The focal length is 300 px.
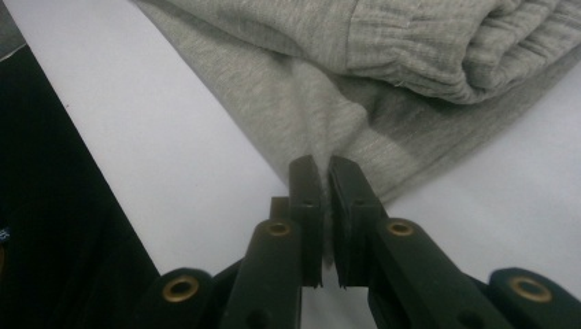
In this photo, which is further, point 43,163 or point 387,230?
point 43,163

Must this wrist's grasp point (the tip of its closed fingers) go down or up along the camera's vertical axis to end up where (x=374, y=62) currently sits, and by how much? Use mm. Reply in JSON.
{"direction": "up", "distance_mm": 41}

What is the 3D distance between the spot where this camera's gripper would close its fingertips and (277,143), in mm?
20

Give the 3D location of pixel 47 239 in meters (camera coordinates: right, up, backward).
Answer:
(-0.173, -0.054, -0.211)

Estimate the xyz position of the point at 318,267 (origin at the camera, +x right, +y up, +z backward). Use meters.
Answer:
(0.007, -0.027, -0.078)

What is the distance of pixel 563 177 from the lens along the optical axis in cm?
11.1

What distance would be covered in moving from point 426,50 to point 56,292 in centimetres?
25.7

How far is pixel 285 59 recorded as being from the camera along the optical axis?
0.469 feet

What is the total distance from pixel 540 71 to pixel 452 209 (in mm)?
56

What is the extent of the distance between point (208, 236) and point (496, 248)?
111 millimetres

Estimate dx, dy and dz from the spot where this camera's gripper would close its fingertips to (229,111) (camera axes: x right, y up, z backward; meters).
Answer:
(-0.037, 0.031, -0.026)

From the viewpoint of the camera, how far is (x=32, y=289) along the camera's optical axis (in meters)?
0.198

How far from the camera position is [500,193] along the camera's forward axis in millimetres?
114

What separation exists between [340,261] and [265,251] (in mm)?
28

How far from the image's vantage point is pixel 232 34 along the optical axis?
0.512ft

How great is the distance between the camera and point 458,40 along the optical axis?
8.5 cm

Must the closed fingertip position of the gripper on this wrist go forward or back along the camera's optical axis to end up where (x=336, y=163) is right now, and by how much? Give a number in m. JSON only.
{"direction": "back", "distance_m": 0.018}

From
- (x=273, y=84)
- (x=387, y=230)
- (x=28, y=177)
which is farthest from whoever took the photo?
(x=28, y=177)

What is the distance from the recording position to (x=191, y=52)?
6.36 inches

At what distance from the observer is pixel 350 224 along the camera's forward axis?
0.239ft

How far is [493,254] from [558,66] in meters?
0.069

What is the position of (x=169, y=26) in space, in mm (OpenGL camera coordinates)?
(-70, 80, -172)

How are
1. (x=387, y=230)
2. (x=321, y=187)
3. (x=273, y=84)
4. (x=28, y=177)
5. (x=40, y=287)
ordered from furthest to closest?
(x=28, y=177) → (x=40, y=287) → (x=273, y=84) → (x=321, y=187) → (x=387, y=230)

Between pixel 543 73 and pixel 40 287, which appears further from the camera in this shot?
pixel 40 287

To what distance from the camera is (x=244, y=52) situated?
0.150 metres

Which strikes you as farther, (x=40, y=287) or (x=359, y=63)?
(x=40, y=287)

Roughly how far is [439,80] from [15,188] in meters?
0.292
